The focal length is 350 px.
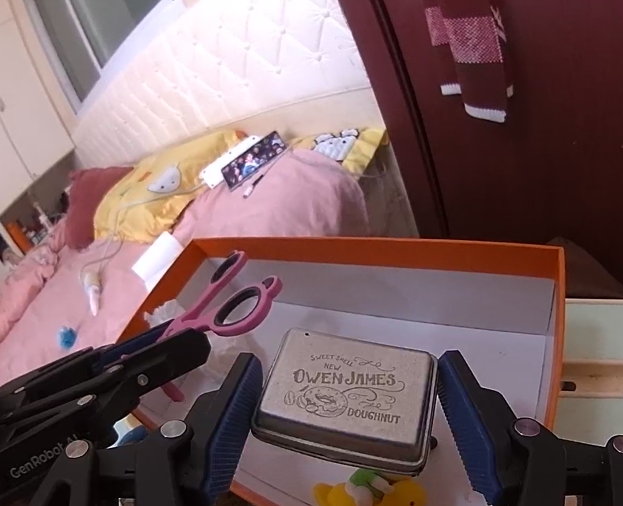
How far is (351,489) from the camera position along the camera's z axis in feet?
0.391

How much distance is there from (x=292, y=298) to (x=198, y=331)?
0.101 m

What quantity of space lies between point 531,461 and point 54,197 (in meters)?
2.375

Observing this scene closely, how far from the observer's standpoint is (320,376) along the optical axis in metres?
0.102

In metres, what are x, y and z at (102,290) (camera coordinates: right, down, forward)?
(-0.502, 0.082, 0.730)

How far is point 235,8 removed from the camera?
24.66 inches

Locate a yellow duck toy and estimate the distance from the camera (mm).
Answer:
(372,501), 111 mm

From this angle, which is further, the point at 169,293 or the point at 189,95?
the point at 189,95

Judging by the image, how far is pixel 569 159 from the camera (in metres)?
0.481

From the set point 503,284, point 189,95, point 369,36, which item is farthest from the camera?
point 189,95

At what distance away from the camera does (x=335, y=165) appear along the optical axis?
0.623 m

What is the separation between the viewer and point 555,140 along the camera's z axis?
47.4cm

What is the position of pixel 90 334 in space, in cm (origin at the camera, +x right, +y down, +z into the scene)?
(-44.9, 15.6, 59.4)

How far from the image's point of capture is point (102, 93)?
1149 mm

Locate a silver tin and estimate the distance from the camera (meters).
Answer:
(349, 387), 0.098 meters

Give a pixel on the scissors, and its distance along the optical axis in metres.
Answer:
[234,308], 0.167 metres

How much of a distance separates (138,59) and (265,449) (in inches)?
45.59

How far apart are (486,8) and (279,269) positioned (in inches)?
16.93

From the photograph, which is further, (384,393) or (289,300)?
(289,300)

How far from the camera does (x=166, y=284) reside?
0.241 metres
